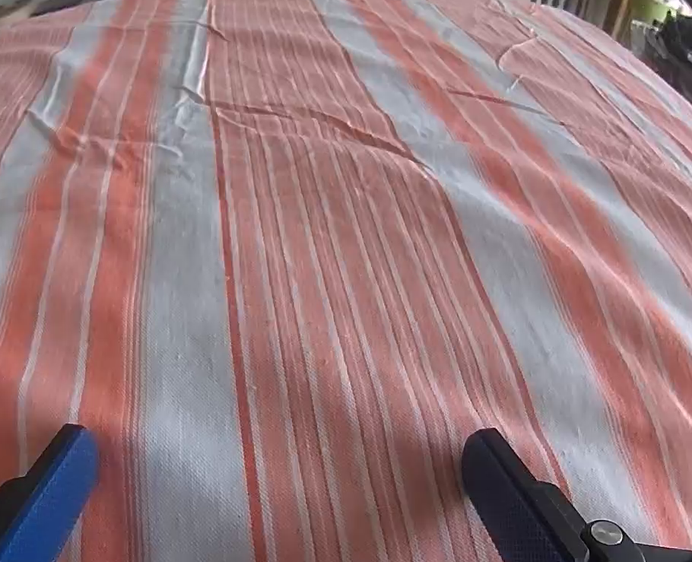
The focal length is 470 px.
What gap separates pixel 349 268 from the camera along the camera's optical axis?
6.09 inches

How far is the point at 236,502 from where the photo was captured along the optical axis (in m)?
0.103

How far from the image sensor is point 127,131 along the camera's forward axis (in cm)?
19.5

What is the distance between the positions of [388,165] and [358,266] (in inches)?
2.30

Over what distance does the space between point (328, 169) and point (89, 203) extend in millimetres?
97

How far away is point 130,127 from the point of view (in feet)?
0.648

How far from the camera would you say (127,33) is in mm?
276

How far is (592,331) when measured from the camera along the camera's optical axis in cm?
15.0

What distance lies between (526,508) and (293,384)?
0.231 feet

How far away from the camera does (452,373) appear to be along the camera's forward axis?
0.134 m

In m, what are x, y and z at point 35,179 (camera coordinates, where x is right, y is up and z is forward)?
(-0.135, 0.047, 0.170)

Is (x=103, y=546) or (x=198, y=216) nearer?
(x=103, y=546)

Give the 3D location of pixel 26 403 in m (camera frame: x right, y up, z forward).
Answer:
(-0.091, -0.035, 0.109)

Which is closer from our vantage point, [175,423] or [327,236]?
[175,423]

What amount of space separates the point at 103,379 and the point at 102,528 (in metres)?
0.044

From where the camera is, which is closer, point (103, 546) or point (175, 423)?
point (103, 546)

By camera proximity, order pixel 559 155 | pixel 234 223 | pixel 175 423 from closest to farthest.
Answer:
pixel 175 423, pixel 234 223, pixel 559 155

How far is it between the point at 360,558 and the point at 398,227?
4.41 inches

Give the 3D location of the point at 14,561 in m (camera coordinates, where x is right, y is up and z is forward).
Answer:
(-0.057, -0.051, 0.057)

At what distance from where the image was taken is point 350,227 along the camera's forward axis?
0.548ft

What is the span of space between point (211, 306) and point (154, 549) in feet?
0.242

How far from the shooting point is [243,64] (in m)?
0.246

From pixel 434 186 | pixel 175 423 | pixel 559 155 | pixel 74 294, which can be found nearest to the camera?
pixel 175 423
